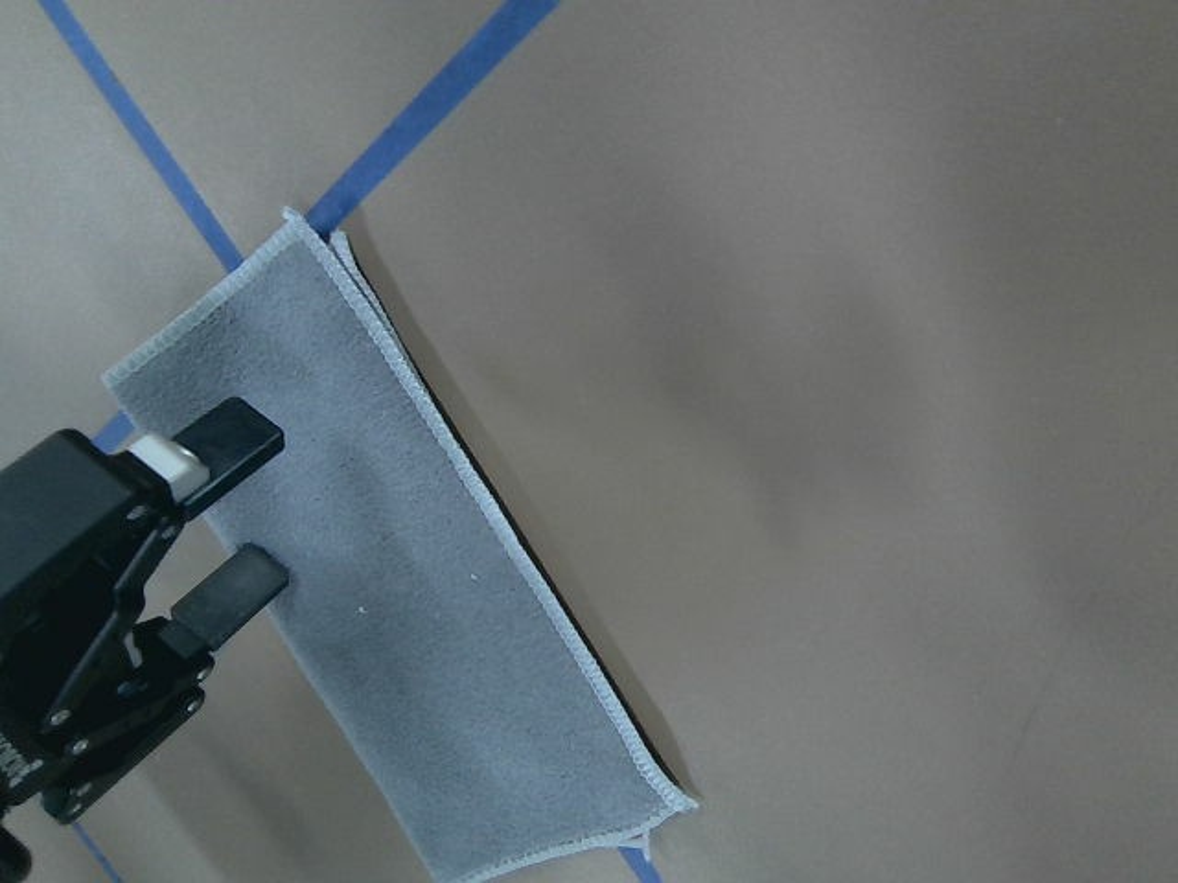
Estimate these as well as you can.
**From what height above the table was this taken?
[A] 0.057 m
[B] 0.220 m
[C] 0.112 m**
B

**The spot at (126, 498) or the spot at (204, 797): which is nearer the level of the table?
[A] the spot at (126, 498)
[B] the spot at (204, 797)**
B

